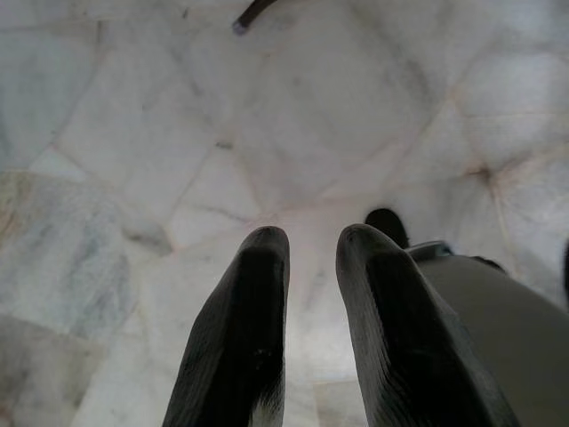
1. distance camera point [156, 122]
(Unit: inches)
Point [156, 122] sits about 29.7 in away.
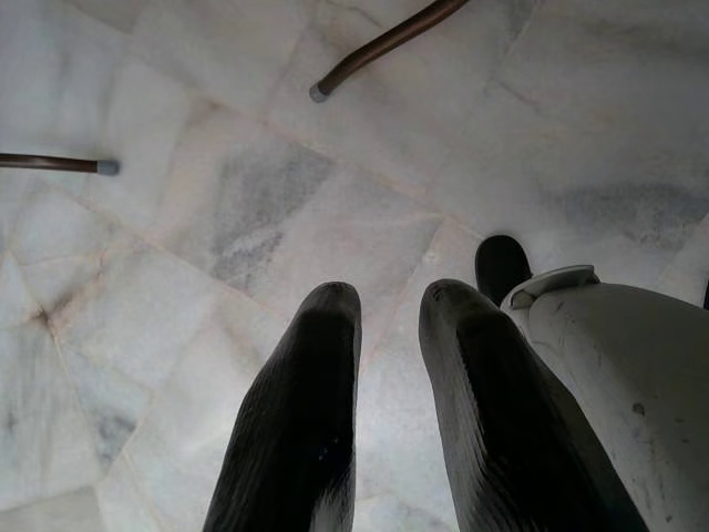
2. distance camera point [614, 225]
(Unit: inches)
Point [614, 225] sits about 24.3 in away.
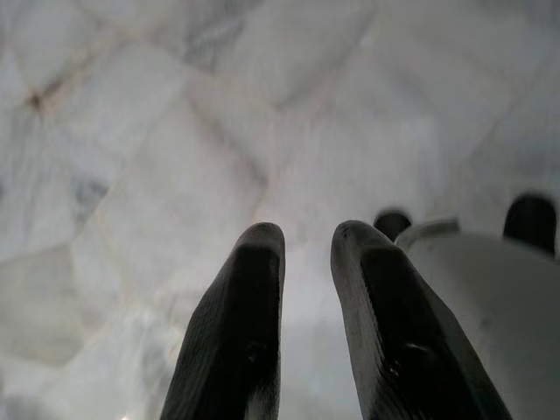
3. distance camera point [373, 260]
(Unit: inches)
Point [373, 260] sits about 2.9 in away.
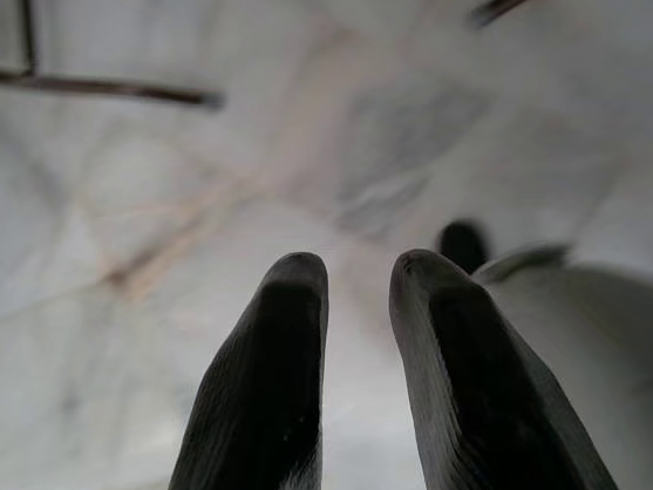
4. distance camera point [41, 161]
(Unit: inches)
Point [41, 161] sits about 31.4 in away.
